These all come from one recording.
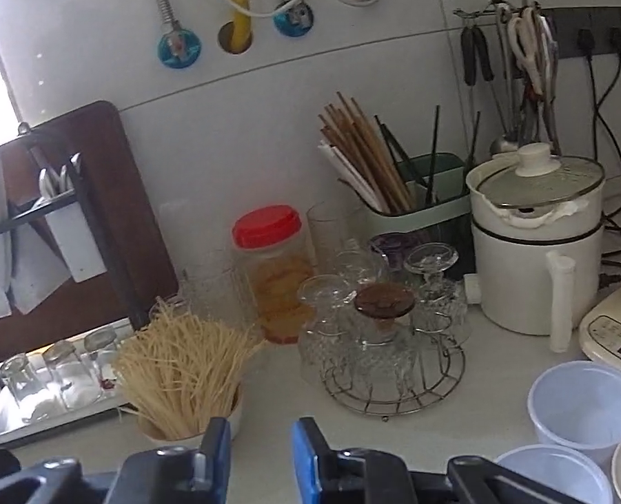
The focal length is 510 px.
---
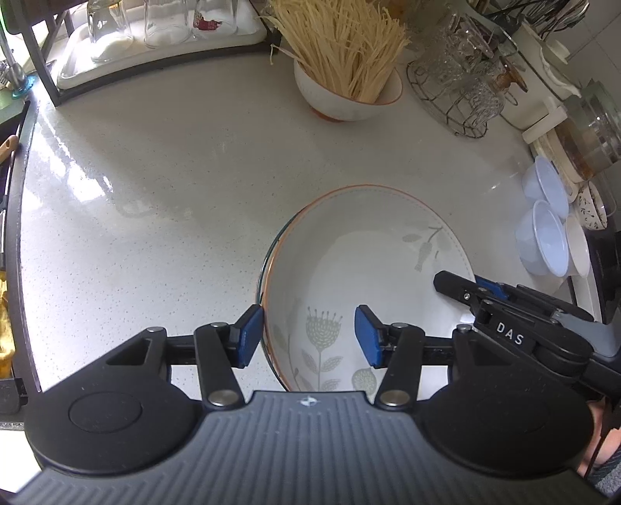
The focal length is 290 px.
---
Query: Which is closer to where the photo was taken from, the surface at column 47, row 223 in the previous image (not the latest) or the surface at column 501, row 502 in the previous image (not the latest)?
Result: the surface at column 501, row 502 in the previous image (not the latest)
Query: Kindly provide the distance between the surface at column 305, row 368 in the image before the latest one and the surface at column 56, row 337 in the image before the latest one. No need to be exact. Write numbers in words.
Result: three hundred fifty-three millimetres
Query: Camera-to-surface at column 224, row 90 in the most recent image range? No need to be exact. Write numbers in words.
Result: two hundred seventy-seven millimetres
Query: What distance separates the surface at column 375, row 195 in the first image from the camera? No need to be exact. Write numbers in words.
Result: six hundred fifty-three millimetres
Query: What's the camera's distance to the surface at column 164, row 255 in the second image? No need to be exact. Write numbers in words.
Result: two hundred fourteen millimetres
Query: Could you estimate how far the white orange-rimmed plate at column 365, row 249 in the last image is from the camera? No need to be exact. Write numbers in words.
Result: two hundred twenty millimetres
